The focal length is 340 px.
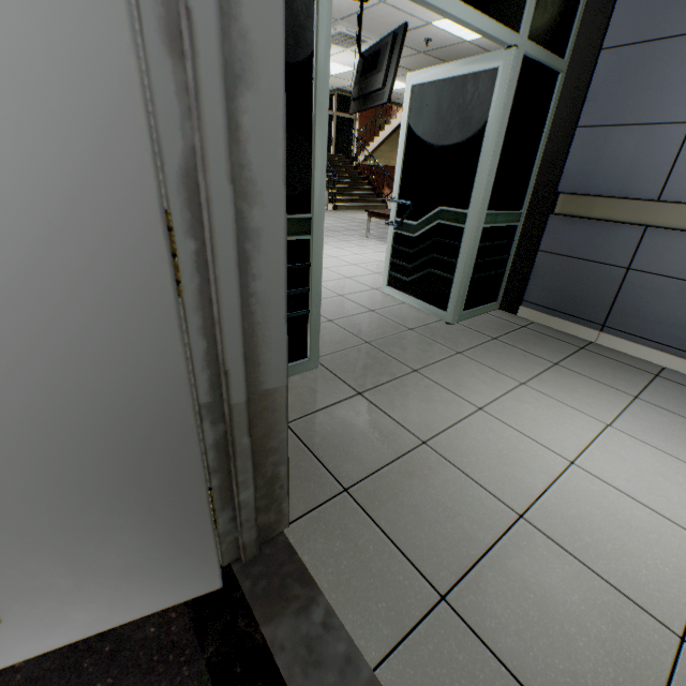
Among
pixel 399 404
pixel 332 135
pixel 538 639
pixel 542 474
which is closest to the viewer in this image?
pixel 538 639

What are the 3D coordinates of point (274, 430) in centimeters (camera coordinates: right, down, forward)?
(-20, 26, 103)

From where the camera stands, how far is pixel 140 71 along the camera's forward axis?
495 millimetres

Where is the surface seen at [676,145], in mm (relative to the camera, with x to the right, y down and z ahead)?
(2278, -1349, 2340)

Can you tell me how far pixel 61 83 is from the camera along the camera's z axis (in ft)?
1.53

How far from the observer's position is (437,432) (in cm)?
179

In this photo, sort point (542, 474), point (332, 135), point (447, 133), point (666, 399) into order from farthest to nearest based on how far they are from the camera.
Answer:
point (332, 135) → point (447, 133) → point (666, 399) → point (542, 474)

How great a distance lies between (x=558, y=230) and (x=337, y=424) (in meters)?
2.68

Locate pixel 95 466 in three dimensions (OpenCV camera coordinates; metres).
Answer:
(-0.53, 0.26, 0.73)

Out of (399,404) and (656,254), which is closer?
(399,404)

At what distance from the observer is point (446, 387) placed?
219cm

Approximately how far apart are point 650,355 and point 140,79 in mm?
3522

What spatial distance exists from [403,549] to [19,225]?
135 cm

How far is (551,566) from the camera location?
120cm

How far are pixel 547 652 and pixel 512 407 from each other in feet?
4.07

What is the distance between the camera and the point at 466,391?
84.9 inches

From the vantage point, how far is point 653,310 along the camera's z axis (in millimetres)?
2635

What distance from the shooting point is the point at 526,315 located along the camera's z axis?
338 centimetres

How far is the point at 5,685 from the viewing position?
85cm

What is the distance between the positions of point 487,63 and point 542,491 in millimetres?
2747

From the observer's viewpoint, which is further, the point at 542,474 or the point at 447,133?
the point at 447,133

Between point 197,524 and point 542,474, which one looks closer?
point 197,524

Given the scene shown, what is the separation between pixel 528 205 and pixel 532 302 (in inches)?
35.5
